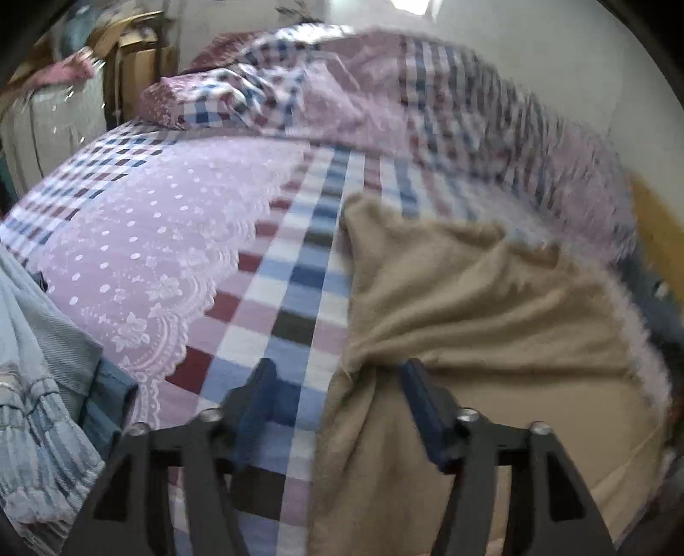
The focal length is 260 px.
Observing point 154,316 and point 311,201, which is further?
point 311,201

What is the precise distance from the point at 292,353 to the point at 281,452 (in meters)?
0.055

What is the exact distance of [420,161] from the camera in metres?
0.422

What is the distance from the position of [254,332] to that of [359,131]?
40.9 centimetres

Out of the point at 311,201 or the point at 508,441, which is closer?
the point at 508,441

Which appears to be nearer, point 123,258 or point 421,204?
point 123,258

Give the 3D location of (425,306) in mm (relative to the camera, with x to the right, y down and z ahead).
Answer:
(61, 7, 173)

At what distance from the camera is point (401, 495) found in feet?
0.322

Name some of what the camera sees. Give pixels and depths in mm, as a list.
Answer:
- tan garment (470, 300): 191 mm

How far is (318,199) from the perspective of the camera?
0.277 meters

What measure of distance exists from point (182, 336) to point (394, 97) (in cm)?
61.2

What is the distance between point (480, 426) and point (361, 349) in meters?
0.080

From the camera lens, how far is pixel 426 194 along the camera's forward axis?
1.134 ft

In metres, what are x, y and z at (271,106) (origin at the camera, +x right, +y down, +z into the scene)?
(-0.118, -0.347, 0.378)

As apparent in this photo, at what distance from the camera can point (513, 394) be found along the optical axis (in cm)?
14.7

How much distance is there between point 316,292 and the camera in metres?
0.182

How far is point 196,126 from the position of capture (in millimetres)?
364

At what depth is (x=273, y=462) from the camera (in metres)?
0.103
